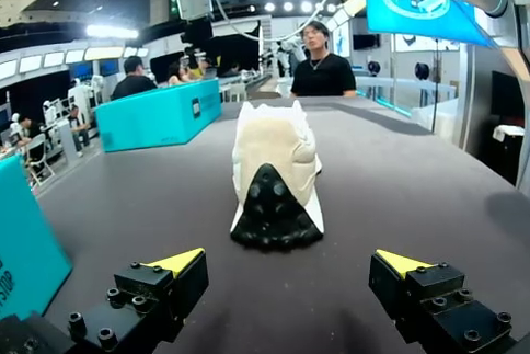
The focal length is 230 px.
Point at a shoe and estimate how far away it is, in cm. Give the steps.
Pixel: (277, 166)
Endpoints: (277, 107), (277, 248)
Apparent size = 248 - 107 = 141 px
Real size ≈ 12.5 cm
Distance from the camera = focal length * real size / apparent size = 230 * 12.5 / 141 = 20.4 cm
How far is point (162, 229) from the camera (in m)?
0.236
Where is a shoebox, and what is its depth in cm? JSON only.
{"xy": [160, 116], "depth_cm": 49.7}
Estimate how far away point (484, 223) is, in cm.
20.4
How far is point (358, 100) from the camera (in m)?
1.015
